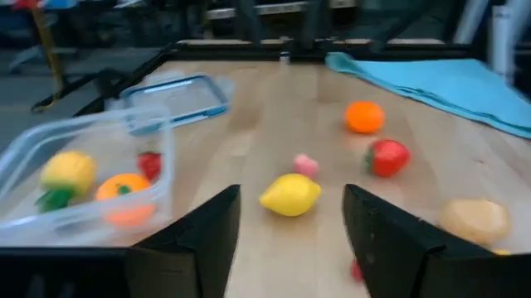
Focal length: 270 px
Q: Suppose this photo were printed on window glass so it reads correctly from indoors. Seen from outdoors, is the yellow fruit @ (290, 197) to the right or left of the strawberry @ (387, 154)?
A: right
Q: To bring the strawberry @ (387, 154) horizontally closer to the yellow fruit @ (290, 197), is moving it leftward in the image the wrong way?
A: no
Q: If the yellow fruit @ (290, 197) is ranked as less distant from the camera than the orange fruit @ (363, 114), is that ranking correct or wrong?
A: correct
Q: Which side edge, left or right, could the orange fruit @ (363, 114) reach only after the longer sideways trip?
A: left
